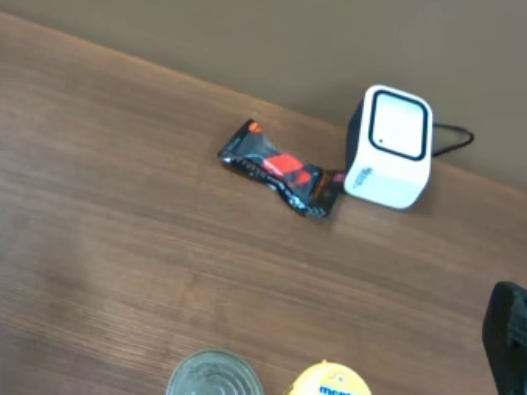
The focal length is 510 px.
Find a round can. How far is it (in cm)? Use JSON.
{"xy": [213, 386], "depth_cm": 38.0}
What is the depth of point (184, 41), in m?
0.668
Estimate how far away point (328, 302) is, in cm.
49.4
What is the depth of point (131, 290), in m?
0.451
